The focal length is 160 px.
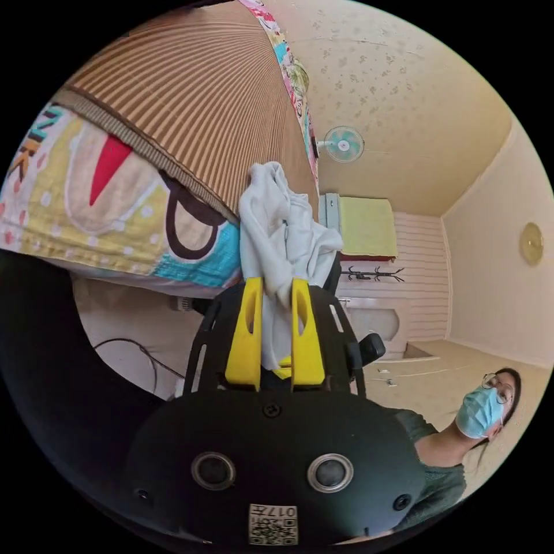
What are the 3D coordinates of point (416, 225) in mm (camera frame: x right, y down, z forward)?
(2527, -1062, 2251)

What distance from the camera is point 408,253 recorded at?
2279mm

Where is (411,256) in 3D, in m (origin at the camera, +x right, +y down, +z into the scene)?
(2.297, -0.462, 2.263)

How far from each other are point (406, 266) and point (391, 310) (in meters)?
0.80

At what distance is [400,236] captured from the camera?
7.655 feet

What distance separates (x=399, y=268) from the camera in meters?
2.31

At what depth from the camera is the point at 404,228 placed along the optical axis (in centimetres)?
231.8

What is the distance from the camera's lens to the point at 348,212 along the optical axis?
88.35 inches

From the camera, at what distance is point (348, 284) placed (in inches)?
98.88

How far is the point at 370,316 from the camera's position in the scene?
240.8 cm

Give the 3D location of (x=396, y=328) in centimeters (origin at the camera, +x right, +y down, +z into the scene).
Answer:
(196.1, 75.9, 227.0)

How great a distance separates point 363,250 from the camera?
7.176ft

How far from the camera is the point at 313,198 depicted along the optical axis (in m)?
1.05
